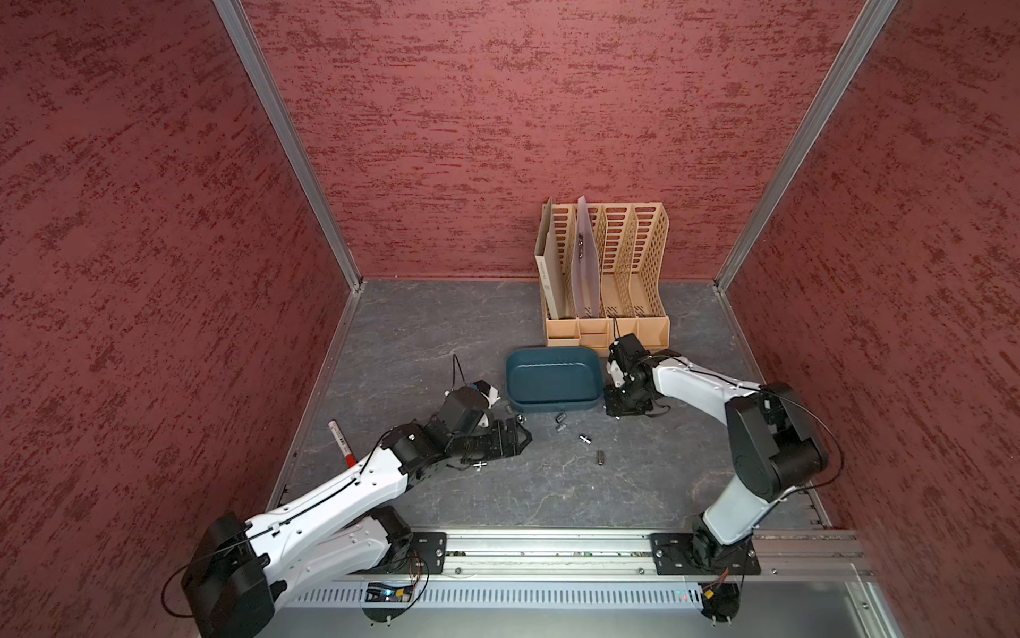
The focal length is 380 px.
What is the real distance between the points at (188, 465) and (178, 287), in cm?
29.9
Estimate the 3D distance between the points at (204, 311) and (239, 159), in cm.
31.4
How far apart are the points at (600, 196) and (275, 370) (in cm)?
90.0
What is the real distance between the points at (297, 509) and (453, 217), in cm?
81.2
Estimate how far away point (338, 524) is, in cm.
47.6
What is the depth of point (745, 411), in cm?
48.5
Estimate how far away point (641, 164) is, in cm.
96.0
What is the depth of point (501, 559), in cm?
75.3
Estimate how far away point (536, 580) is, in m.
0.73
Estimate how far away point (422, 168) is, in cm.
97.2
